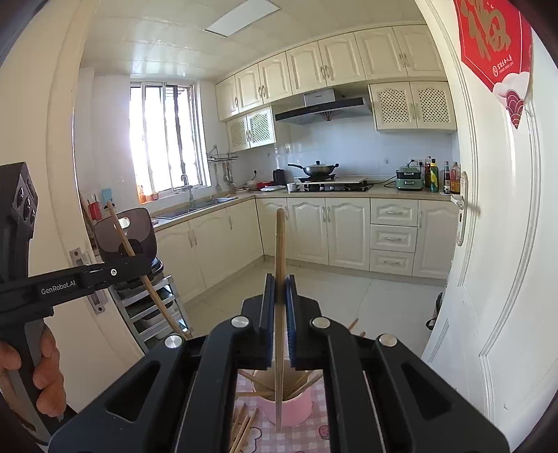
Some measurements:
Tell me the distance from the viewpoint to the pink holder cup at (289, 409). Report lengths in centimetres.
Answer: Depth: 20.7 cm.
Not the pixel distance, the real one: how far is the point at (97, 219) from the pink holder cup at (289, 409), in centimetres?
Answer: I get 151.8 cm.
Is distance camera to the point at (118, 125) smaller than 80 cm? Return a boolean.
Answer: False
